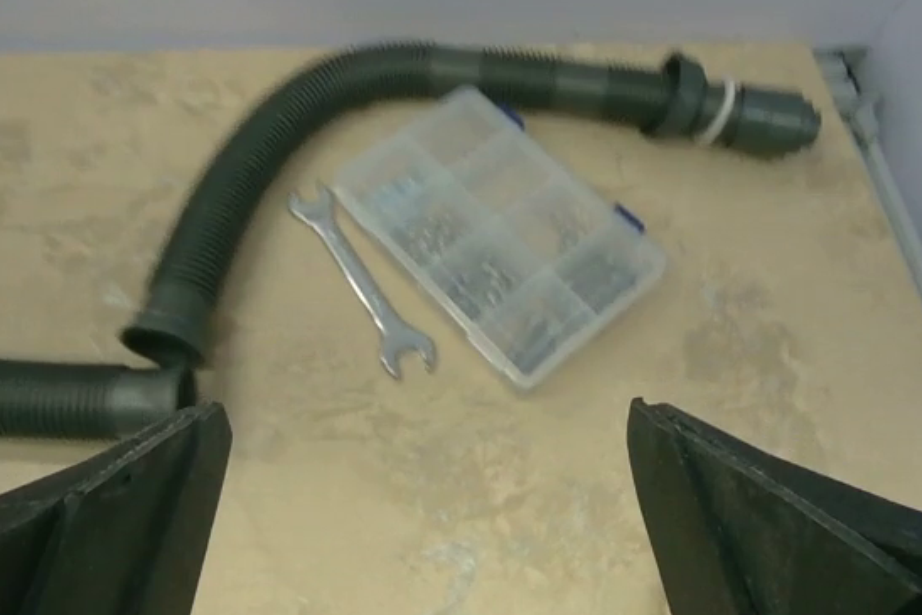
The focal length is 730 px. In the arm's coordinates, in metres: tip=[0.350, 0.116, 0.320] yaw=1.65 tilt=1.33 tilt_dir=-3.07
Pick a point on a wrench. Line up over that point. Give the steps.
Wrench: pixel (402, 341)
Spot straight below the gripper: (434, 573)
Error right in the image: about -0.021 m
Error up in the image: about 0.146 m
Image right, in the arm's axes = (cos(yaw), sin(yaw)) = (cos(1.65), sin(1.65)) = (-0.079, 0.997)
Image up, in the arm's axes = (-sin(yaw), cos(yaw)) = (-0.997, -0.079)
Move = error right * image right + error up * image up = -0.021 * (-0.079, 0.997) + 0.146 * (-0.997, -0.079) = (-0.144, -0.032) m
Goal = tip + move = (0.350, 0.116) + (-0.144, -0.032) = (0.206, 0.084) m
Length of the move = sqrt((-0.144)^2 + (-0.032)^2) = 0.148 m
Already lined up (within 0.02 m)? 0.148 >= 0.02, so no
